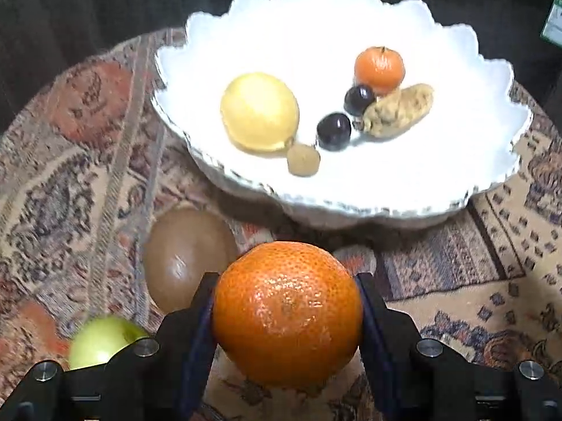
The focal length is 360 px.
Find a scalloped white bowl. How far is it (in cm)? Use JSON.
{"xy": [305, 38], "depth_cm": 33.1}
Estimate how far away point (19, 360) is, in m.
0.16
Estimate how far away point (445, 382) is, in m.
0.06
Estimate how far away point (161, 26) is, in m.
0.56
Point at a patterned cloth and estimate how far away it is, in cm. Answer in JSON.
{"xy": [84, 170], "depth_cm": 25.8}
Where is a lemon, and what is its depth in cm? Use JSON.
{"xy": [260, 113], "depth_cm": 23.3}
